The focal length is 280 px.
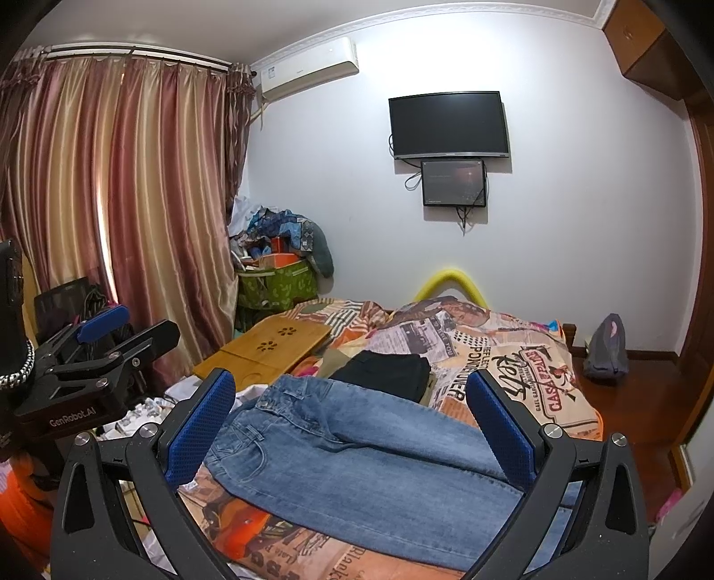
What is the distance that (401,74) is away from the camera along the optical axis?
139.6 centimetres

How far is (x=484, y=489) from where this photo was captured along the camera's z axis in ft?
0.95

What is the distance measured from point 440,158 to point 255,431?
1672 millimetres

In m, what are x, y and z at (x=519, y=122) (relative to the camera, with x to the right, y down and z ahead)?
(1.035, -1.064, 1.188)

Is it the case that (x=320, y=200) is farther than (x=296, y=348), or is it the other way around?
(x=320, y=200)

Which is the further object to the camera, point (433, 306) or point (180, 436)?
point (433, 306)

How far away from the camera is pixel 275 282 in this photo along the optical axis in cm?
181.6

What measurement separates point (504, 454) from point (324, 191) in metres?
2.06

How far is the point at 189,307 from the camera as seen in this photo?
1.65 metres

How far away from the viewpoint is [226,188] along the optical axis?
1.98 meters

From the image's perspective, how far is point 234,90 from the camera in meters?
1.72

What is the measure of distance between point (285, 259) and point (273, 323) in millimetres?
756

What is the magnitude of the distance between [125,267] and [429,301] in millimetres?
1694

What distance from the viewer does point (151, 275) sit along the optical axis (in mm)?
1374

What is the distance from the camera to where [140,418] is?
0.65 metres

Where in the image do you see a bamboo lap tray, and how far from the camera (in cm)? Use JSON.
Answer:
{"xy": [268, 353], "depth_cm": 97.4}

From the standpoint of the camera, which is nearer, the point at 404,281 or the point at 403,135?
the point at 403,135

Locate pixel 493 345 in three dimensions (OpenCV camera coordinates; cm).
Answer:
(46.3, 16.0, 79.1)

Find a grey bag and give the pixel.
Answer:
(607, 348)
